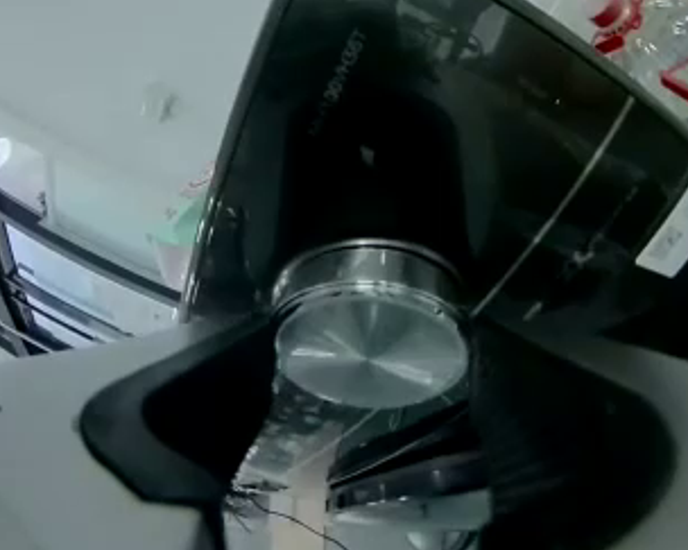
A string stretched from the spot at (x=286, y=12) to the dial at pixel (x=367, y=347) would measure 8.8 centimeters.
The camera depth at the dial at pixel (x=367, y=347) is 9.9 centimeters.
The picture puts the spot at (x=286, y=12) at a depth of 5.8 centimeters.
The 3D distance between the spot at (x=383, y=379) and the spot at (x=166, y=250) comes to 28.2 centimeters.
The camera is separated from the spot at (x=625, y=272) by 10.0 centimeters.
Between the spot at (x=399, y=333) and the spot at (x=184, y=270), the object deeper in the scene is the spot at (x=184, y=270).
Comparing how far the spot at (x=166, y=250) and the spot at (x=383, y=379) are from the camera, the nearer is the spot at (x=383, y=379).
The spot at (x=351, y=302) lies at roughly 8.9 centimeters from the camera.
